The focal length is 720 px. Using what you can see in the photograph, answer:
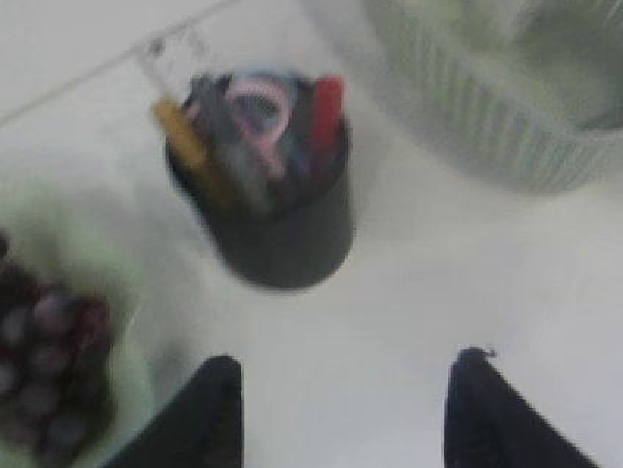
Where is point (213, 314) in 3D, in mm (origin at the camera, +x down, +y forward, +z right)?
(43, 394, -53)

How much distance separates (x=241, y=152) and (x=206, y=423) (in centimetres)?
24.8

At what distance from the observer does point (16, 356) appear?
32.0cm

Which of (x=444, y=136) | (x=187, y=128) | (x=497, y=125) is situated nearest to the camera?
(x=187, y=128)

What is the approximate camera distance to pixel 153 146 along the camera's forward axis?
441mm

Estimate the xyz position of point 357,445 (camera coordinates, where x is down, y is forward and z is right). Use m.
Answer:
(0.104, 0.360, 0.023)

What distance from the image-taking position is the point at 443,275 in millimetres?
393

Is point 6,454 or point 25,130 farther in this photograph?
point 25,130

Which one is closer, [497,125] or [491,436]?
[491,436]

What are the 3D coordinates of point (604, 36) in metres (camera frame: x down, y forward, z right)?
(-0.124, 0.447, 0.183)

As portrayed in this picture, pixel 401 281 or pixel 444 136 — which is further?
pixel 444 136

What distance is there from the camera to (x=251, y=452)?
36.3 centimetres

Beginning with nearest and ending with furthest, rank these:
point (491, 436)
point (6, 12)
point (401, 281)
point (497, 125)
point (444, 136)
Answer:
1. point (491, 436)
2. point (497, 125)
3. point (401, 281)
4. point (444, 136)
5. point (6, 12)

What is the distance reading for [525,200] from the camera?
16.12 inches

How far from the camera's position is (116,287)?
1.163 feet

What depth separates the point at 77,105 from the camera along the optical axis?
458 millimetres

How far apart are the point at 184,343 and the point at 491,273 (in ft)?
0.56

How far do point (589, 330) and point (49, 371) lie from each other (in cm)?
26.4

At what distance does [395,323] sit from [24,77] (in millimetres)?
286

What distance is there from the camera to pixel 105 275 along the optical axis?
14.06 inches

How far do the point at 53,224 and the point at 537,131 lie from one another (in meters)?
0.24

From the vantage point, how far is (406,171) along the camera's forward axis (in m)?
0.42

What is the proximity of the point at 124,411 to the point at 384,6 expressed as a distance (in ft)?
0.82
